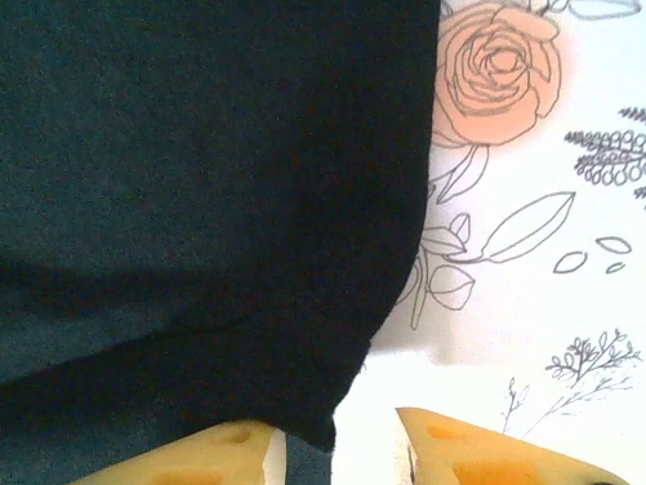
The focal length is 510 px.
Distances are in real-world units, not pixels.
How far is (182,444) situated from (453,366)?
0.188 feet

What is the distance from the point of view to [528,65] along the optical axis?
0.091 m

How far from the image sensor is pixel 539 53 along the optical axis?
0.091 m

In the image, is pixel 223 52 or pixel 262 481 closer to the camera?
pixel 262 481

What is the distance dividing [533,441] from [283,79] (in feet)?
0.303

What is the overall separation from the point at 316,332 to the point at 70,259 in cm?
5.7

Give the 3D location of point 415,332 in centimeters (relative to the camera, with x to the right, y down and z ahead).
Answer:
(1.9, 1.9, 10.5)

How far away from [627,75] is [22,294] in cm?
13.3

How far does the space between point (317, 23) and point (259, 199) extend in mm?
36

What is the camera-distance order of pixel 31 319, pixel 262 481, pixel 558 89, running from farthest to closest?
pixel 31 319 → pixel 558 89 → pixel 262 481

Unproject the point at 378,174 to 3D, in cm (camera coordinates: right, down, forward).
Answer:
(1.1, -1.3, 9.8)

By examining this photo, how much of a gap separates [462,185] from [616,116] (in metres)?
0.030

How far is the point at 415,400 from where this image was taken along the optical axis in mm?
109

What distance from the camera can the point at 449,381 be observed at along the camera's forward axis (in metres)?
0.107

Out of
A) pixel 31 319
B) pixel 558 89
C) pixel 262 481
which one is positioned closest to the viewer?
pixel 262 481

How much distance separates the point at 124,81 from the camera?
10.1cm

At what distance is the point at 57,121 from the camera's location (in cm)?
10.5

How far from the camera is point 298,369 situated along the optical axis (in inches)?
3.89

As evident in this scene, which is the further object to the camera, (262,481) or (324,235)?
(324,235)

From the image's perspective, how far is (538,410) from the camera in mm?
106

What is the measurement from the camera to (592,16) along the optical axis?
0.088 m

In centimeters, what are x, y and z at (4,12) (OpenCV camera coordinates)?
(-6.3, -4.6, 10.0)
